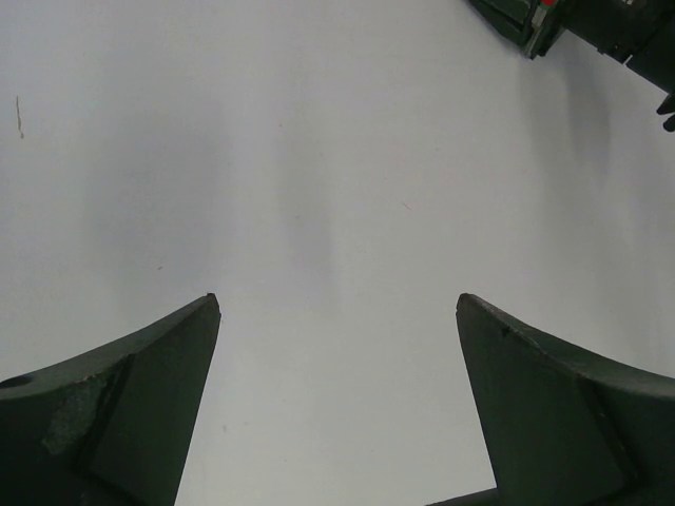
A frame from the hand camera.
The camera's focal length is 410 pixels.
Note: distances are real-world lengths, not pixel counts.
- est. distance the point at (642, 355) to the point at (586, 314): 8.8 centimetres.
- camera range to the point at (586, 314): 38.9 centimetres.
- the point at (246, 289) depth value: 29.6 centimetres.
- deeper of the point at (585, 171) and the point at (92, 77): The point at (585, 171).
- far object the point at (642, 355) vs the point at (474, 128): The point at (642, 355).
